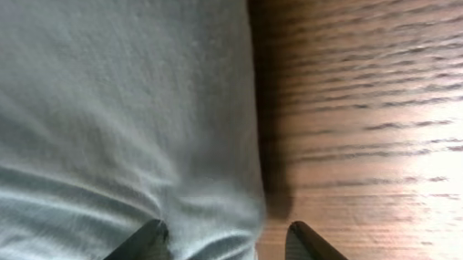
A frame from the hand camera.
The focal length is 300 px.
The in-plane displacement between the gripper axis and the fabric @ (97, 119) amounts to 3.5 cm to the left and 3.9 cm up.
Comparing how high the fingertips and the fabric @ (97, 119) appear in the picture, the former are lower.
